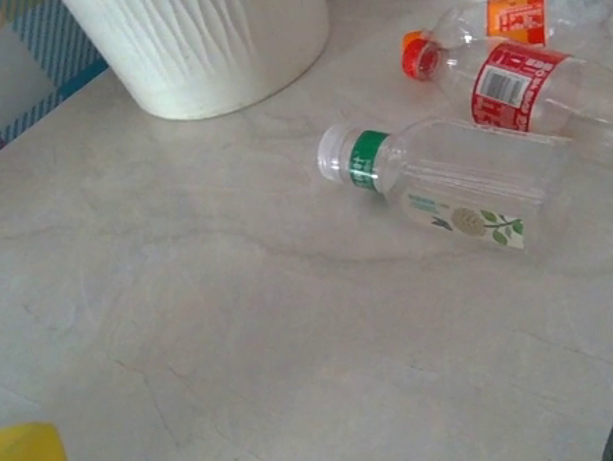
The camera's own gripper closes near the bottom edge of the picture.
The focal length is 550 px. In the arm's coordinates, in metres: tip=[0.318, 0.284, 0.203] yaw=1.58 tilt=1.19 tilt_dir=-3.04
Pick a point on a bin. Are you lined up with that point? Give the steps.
Bin: pixel (194, 6)
Spot straight below the gripper: below the picture
Error right in the picture ≈ -0.123 m
Error up in the picture ≈ 0.383 m
Picture right, in the arm's axes = (cos(yaw), sin(yaw)) = (cos(1.58), sin(1.58)) = (-0.009, 1.000)
Picture up, in the arm's axes = (-sin(yaw), cos(yaw)) = (-1.000, -0.009)
Move = error right × picture right + error up × picture up = -0.123 × (-0.009, 1.000) + 0.383 × (-1.000, -0.009) = (-0.382, -0.126) m
Goal = tip + move = (0.318, 0.284) + (-0.382, -0.126) = (-0.064, 0.158) m
Distance to move = √((-0.382)² + (-0.126)²) = 0.402 m
Lined up (within 0.02 m)? 0.402 ≥ 0.02, so no
